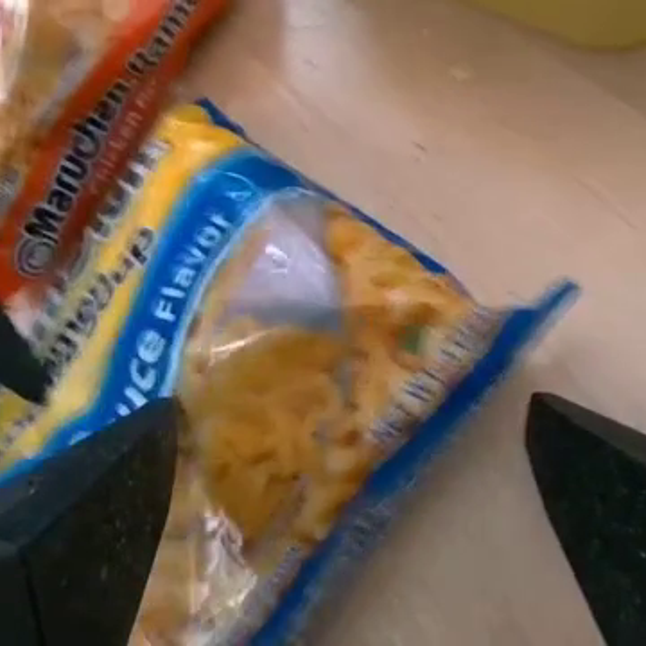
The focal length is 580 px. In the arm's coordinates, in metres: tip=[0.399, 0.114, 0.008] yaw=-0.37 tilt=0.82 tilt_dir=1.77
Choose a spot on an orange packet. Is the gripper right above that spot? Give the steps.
Orange packet: at (69, 124)
Spot straight below the gripper: (356, 422)
Gap right in the image ≈ -0.085 m
Gap up in the image ≈ 0.092 m
Image right, in the arm's axes = (cos(yaw), sin(yaw)) = (cos(-0.37), sin(-0.37)) = (0.932, -0.362)
Image up, in the arm's axes = (-sin(yaw), cos(yaw)) = (0.362, 0.932)
Move = gap right × image right + gap up × image up = -0.085 × (0.932, -0.362) + 0.092 × (0.362, 0.932) = (-0.046, 0.117) m
Goal = tip + move = (0.399, 0.114) + (-0.046, 0.117) = (0.353, 0.231) m
Distance to move = √((-0.046)² + 0.117²) = 0.126 m
Lined up (within 0.02 m)? 0.126 ≥ 0.02, so no
